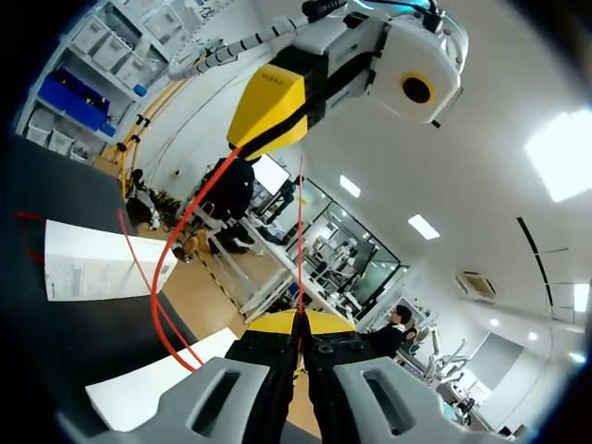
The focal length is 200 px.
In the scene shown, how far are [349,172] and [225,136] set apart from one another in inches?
103.59

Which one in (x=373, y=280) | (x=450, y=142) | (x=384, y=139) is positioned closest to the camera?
(x=450, y=142)

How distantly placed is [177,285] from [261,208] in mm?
2009

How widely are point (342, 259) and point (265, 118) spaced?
2.91m

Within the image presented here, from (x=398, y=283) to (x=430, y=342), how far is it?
1808 millimetres

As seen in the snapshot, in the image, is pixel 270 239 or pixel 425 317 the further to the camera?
pixel 425 317

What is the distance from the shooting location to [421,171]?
2110mm

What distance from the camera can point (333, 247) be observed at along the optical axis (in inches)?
118.03

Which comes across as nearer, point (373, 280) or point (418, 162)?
point (418, 162)

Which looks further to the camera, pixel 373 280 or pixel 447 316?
pixel 373 280

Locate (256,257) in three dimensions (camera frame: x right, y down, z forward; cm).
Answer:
(-89.2, 62.6, 382.3)

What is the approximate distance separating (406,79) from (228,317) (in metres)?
1.93

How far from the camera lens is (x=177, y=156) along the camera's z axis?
2132mm

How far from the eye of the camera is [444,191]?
6.474 feet

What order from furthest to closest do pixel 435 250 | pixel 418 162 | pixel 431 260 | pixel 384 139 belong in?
pixel 431 260
pixel 435 250
pixel 384 139
pixel 418 162

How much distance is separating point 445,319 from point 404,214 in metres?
2.85

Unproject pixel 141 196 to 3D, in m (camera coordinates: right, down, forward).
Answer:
(-1.634, -0.307, 1.495)

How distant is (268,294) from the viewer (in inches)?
73.57

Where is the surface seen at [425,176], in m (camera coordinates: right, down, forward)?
(1.622, -0.653, 2.102)

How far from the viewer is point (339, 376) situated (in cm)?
4.5

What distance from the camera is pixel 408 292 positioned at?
12.723 feet

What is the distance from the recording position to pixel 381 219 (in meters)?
4.68

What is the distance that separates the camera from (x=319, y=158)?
15.348 feet
